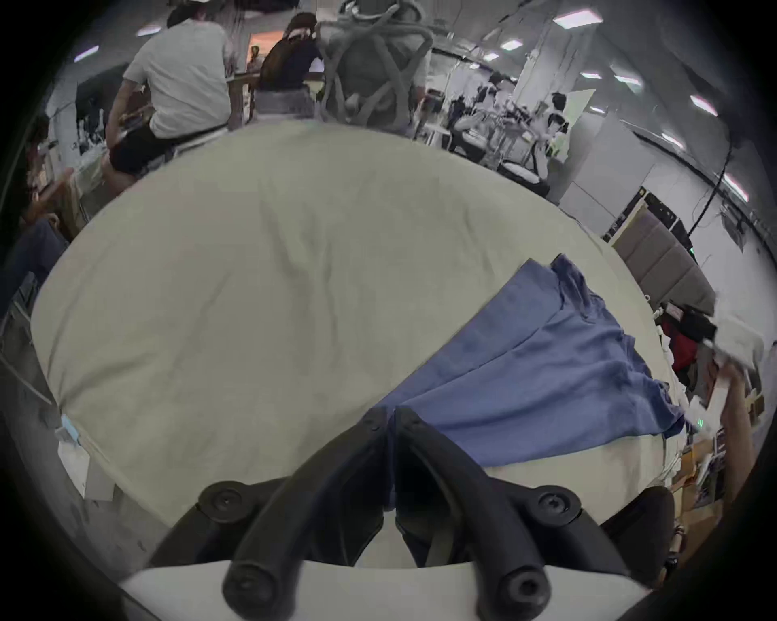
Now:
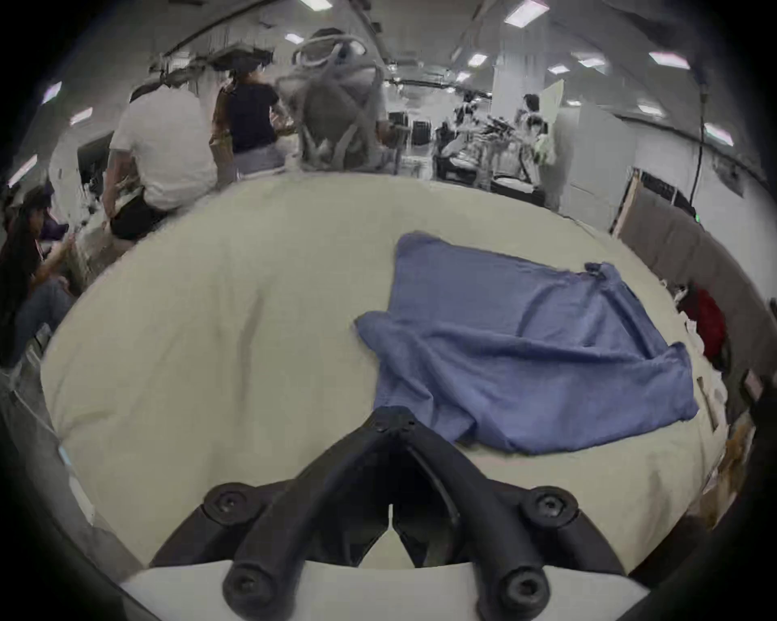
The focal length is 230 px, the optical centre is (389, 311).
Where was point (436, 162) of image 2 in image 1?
[450, 134]
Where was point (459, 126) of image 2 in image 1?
[478, 104]
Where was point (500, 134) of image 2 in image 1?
[518, 121]
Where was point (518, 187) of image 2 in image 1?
[524, 175]
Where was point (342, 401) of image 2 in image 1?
[413, 330]
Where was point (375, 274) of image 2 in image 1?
[422, 233]
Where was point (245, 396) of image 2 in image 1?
[326, 321]
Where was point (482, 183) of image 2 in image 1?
[489, 163]
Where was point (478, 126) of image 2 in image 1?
[497, 108]
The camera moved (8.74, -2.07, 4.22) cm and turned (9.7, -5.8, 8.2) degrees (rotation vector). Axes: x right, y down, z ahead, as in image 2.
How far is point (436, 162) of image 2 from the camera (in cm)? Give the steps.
In image 1: (450, 134)
Lens distortion: too large to triangulate
Estimated depth ≈ 291.9 cm
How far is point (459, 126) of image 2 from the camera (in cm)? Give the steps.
In image 1: (478, 104)
Lens distortion: too large to triangulate
Estimated depth ≈ 252.0 cm
